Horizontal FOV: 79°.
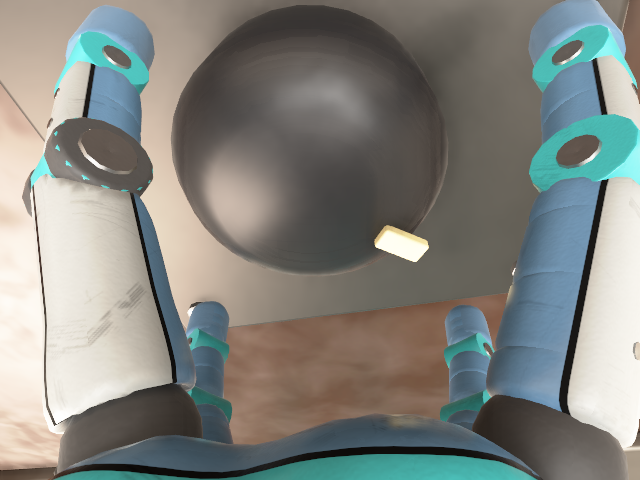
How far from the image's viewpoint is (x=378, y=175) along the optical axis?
4.35 inches

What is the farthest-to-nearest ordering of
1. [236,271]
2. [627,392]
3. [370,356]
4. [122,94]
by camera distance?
[370,356]
[236,271]
[122,94]
[627,392]

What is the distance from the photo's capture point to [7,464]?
0.407m

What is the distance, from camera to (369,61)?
0.101 meters

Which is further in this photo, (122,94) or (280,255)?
(280,255)

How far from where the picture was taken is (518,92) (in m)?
0.133

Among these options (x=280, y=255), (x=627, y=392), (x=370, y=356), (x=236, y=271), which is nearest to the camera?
(x=627, y=392)

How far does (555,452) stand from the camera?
40mm

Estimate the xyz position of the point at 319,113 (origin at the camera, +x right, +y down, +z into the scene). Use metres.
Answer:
(0.000, -0.033, 0.100)

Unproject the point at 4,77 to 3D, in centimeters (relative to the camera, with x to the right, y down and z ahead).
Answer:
(-11.1, -5.7, 13.6)

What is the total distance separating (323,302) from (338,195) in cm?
10.4

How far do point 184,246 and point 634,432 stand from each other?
6.87 inches

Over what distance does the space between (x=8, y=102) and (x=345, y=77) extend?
13.8 cm

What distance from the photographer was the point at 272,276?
19.6 centimetres

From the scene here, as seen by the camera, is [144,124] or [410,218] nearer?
[410,218]

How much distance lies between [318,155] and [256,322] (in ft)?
0.457

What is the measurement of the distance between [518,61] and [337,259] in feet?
0.289

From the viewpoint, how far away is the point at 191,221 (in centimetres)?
17.5

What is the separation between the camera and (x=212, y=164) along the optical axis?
11.1 centimetres

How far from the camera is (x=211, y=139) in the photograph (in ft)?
0.355

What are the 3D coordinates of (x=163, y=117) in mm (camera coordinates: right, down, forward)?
(-58, -45, 144)

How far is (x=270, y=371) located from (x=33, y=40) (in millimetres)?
220

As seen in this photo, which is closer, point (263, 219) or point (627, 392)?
point (627, 392)
